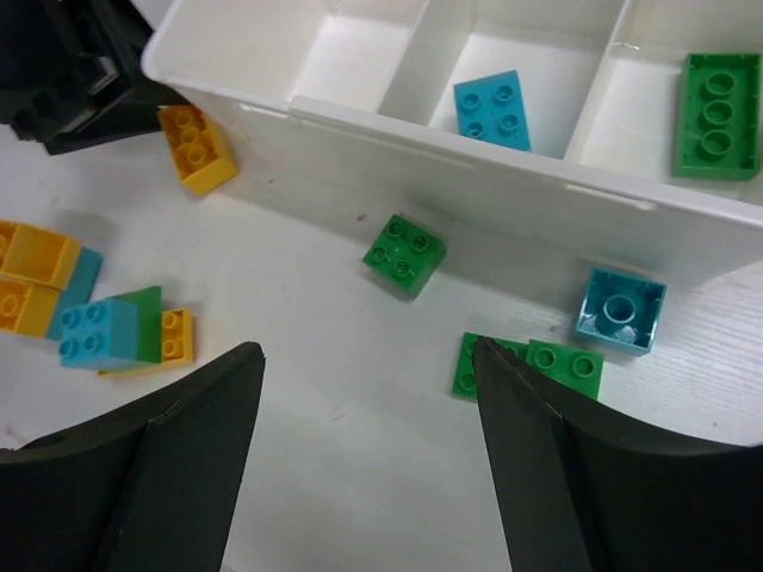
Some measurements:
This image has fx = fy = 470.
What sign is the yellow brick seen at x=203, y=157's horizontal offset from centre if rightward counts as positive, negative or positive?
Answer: negative
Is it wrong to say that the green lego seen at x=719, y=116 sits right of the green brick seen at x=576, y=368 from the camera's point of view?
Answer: no
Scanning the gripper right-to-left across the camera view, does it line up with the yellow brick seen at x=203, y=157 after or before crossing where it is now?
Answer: after
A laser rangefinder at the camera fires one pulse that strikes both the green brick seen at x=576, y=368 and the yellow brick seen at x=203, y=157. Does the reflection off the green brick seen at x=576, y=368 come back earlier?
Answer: yes
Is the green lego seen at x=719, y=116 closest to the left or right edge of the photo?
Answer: right
